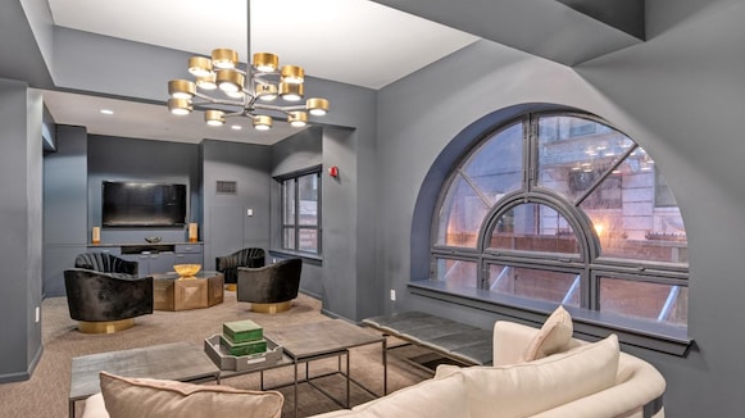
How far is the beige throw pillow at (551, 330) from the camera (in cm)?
193.6
